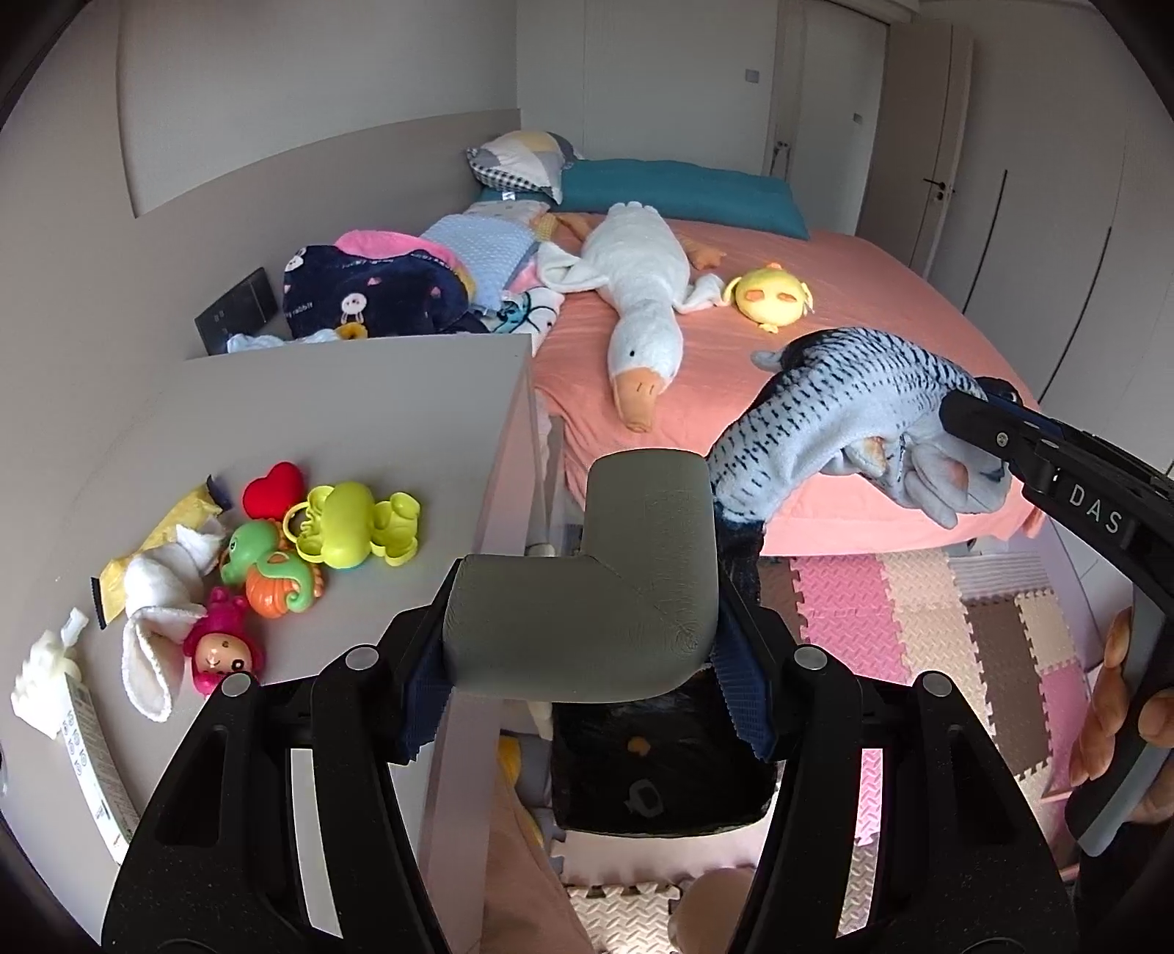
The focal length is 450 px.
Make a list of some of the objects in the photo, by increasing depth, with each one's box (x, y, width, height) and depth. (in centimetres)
- green seahorse toy: [221, 520, 102, 99]; 19.2 cm
- yellow-green plastic toy: [282, 481, 139, 88]; 21.2 cm
- red heart toy: [241, 461, 65, 60]; 23.4 cm
- black trash bin: [551, 669, 225, 168]; 72.0 cm
- white goose plush toy: [537, 202, 186, 230]; 95.0 cm
- yellow round plush toy: [723, 263, 91, 70]; 96.6 cm
- teal pillow: [558, 159, 251, 81]; 158.3 cm

